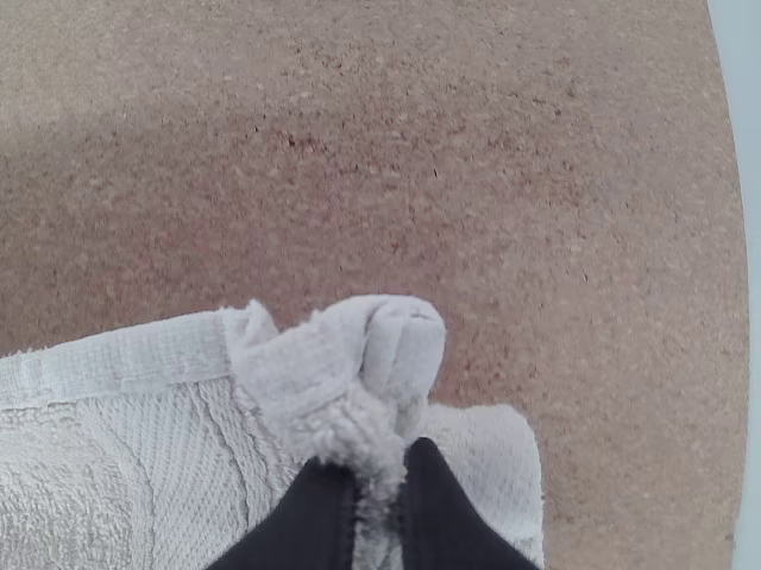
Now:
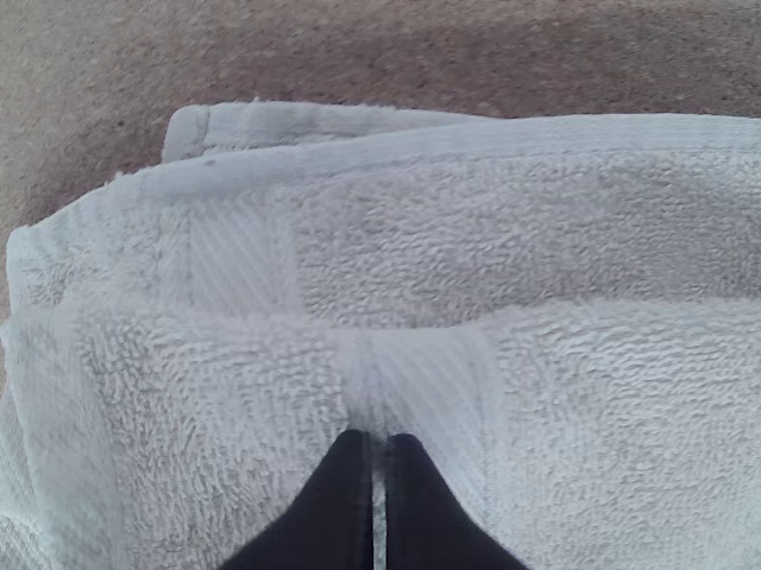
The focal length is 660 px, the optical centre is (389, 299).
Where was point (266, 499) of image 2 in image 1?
out of view
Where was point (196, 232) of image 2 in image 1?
out of view
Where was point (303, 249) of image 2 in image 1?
out of view
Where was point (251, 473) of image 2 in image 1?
out of view
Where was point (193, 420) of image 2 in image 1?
out of view
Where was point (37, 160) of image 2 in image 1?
out of view
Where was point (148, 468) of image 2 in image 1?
out of view
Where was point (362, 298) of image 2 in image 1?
out of view
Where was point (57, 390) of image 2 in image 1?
out of view
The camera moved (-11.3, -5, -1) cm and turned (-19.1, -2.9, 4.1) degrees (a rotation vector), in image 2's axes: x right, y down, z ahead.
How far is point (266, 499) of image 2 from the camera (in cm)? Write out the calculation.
In image 1: out of view, so can't triangulate
Depth: about 13.1 cm
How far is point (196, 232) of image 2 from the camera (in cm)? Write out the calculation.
In image 1: out of view, so can't triangulate
Depth: about 13.5 cm
